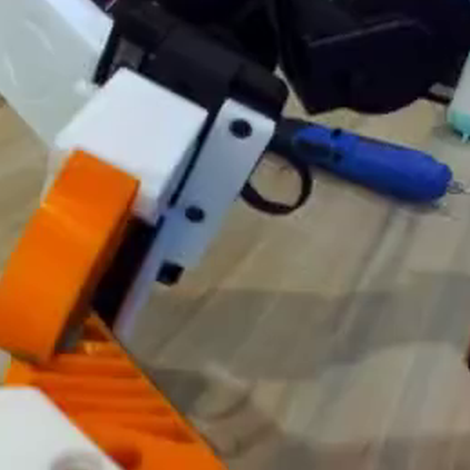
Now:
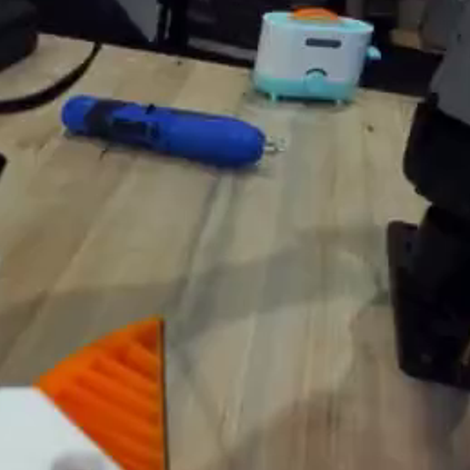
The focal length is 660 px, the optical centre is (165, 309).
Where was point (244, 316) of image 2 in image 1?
[402, 350]
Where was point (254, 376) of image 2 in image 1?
[405, 411]
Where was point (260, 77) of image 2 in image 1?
[454, 114]
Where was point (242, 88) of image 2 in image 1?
[433, 122]
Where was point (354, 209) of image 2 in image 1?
out of view
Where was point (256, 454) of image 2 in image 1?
out of view
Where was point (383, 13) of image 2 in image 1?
out of view
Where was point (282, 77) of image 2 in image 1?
out of view
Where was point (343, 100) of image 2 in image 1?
out of view
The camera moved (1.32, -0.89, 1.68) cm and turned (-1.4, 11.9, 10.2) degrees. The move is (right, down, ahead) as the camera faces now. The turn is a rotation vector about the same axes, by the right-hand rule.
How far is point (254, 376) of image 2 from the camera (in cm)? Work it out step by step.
In image 1: (405, 411)
Lens distortion: small
Without the rotation = (405, 411) rotated by (1.4, -11.9, -10.2) degrees = (271, 360)
Parallax in x = 271 - 254 = 17 px
Pixels from centre = 271 - 165 = 106 px
Depth = (focal length * move right - pixels from centre * move ahead) / parallax = (660 * 1.32 - 106 * 1.68) / 17 = (871.2 - 178.08) / 17 = 693.12 / 17 = 40.8 cm
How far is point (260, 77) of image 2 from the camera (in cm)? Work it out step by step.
In image 1: (454, 114)
Lens distortion: small
Without the rotation = (454, 114) rotated by (1.4, -11.9, -10.2) degrees = (267, 75)
Parallax in x = 267 - 260 = 7 px, too small to triangulate
Depth ~ 81.7 cm
